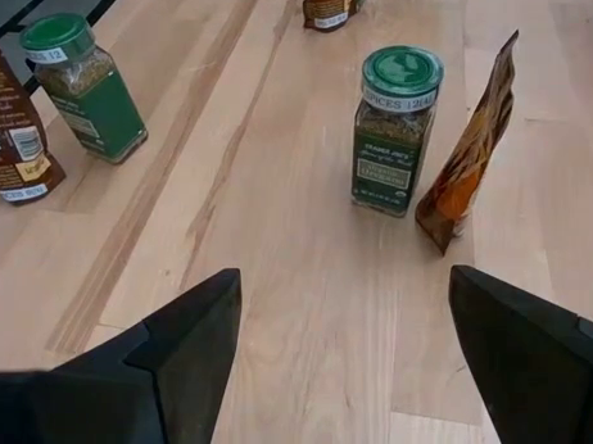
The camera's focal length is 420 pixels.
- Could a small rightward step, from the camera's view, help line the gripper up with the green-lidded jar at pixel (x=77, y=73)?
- No.
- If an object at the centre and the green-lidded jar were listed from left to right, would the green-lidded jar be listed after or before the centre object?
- Before.
